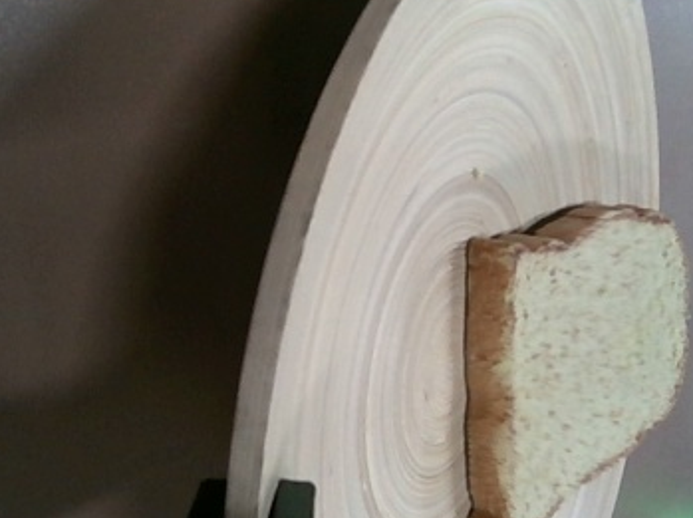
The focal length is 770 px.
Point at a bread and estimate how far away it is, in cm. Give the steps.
Pixel: (578, 296)
Edge pixels: (575, 207), (575, 489)
Size in the image = 489 − 207 = 282 px
Physical size ≈ 11.1 cm
Depth = focal length × physical size / size in the image = 770 × 11.1 / 282 = 30.3 cm
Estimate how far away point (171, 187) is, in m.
0.19
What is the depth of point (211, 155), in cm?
19.6
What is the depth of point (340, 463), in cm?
21.2
